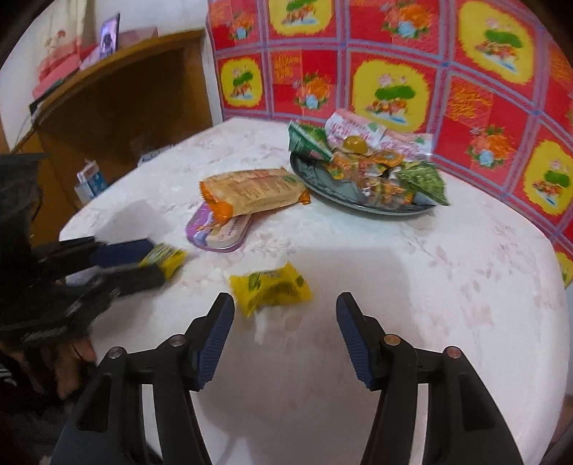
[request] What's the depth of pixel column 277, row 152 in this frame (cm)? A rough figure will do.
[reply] 28 cm
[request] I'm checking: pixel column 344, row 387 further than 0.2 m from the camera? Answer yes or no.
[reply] no
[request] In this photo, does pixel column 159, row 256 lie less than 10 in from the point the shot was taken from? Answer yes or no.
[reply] yes
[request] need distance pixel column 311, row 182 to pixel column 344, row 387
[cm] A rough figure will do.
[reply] 18 cm
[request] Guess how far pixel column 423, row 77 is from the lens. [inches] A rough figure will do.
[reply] 8 in
